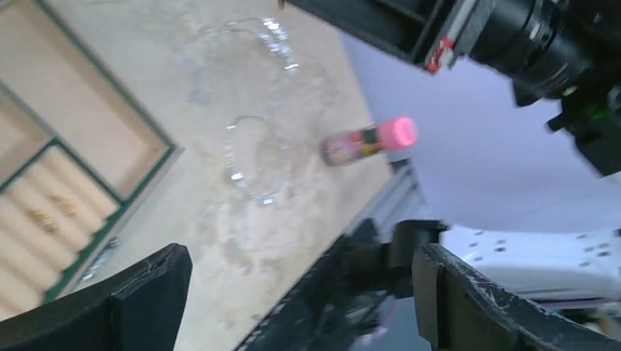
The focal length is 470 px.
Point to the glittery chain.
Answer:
[264,32]

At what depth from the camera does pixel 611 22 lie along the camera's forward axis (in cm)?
26.1

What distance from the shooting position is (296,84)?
2.139ft

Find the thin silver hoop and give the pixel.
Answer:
(259, 160)

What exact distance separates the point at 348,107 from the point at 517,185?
320mm

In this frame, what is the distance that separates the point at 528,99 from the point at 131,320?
1.029ft

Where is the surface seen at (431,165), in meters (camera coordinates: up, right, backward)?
(0.018, 0.223, -0.851)

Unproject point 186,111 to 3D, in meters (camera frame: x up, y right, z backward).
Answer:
(0.066, -0.128, -0.488)

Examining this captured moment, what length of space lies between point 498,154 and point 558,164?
0.312 ft

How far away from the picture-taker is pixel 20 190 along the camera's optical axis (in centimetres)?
29.9

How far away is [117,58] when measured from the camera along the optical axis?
0.44 m

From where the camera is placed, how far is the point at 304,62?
2.221ft

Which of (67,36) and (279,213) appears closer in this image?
(67,36)

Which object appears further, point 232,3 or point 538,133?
point 538,133

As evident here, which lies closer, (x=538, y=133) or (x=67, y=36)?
(x=67, y=36)

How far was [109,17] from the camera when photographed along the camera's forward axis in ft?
1.44

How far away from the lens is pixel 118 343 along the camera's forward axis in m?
0.10

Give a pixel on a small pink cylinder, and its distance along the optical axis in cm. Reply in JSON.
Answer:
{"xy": [369, 138], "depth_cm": 62.3}

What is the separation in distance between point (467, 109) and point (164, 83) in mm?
507

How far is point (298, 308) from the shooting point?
555 millimetres
